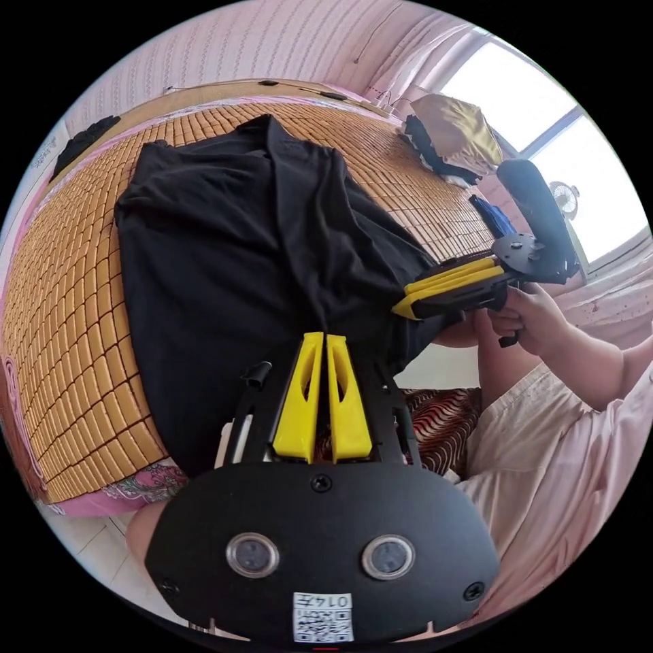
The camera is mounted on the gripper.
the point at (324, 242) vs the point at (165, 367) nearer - The point at (165, 367)
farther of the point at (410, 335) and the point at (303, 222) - The point at (410, 335)
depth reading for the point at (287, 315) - 22 cm
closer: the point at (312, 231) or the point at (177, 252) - The point at (177, 252)
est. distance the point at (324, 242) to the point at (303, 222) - 4 cm
